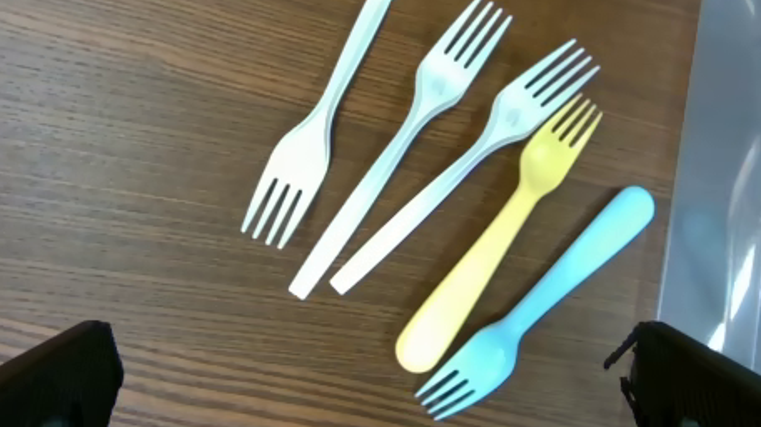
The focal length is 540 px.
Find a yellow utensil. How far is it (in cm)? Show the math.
Position in the image: (556, 144)
Edges: (406, 369), (586, 100)
Apparent size = √((586 − 406)² + (369 − 100)²) = 324 px
True size ≈ 16.5 cm
Depth = focal length × true size ÷ apparent size = 540 × 16.5 ÷ 324 = 27.5 cm
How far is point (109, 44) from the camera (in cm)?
25.0
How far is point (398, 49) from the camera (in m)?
0.275
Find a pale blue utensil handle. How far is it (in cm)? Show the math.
Position in the image: (623, 219)
Edges: (510, 331), (647, 194)
Apparent size = √((647 − 510)² + (331 − 194)²) = 194 px
True size ≈ 10.1 cm
Depth = focal length × true size ÷ apparent size = 540 × 10.1 ÷ 194 = 28.1 cm
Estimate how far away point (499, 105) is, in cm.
27.6
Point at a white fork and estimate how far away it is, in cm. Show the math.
Position in the image: (453, 62)
Edges: (296, 296), (492, 3)
Apparent size = √((492 − 296)² + (296 − 3)²) = 353 px
True size ≈ 17.9 cm
Depth = focal length × true size ÷ apparent size = 540 × 17.9 ÷ 353 = 27.4 cm
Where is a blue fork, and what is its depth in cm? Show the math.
Position in the image: (479, 366)
Edges: (431, 414), (650, 196)
Apparent size = √((650 − 431)² + (414 − 196)²) = 309 px
True size ≈ 15.5 cm
Depth = focal length × true size ÷ apparent size = 540 × 15.5 ÷ 309 = 27.1 cm
